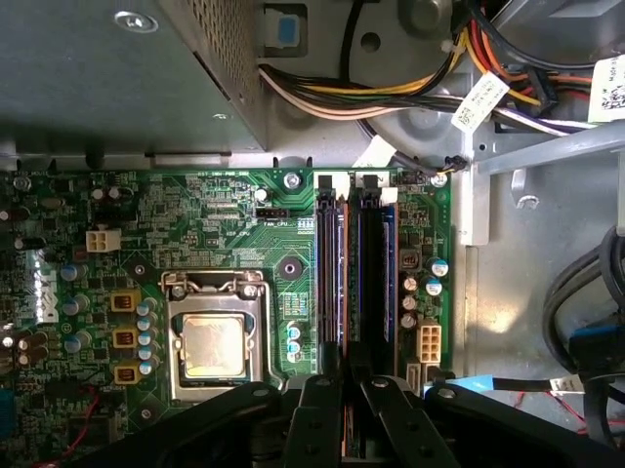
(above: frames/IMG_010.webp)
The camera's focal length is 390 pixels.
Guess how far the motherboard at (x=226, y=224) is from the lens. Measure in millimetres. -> 191
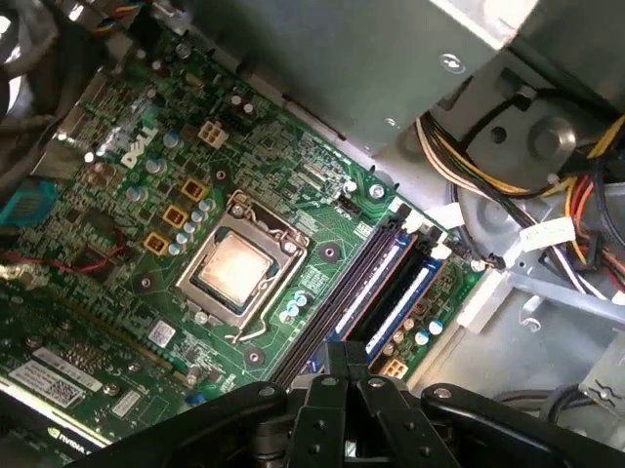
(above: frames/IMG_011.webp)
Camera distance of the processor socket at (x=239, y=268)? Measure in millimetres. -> 214
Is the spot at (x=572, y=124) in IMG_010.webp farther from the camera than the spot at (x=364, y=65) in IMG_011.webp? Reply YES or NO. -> YES
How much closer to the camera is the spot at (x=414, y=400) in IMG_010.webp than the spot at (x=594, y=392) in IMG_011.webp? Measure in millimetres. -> 78
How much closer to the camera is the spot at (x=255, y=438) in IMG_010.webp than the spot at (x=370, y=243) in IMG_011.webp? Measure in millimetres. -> 113
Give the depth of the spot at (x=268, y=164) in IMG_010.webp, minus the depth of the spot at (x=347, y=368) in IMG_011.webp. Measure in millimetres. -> 68
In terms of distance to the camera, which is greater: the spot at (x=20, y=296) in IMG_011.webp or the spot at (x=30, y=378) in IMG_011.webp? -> spot at (x=20, y=296) in IMG_011.webp
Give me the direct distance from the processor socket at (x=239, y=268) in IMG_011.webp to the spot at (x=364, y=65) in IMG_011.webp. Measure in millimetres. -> 131
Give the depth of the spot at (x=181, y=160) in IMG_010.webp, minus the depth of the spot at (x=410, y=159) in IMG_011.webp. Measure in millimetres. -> -35
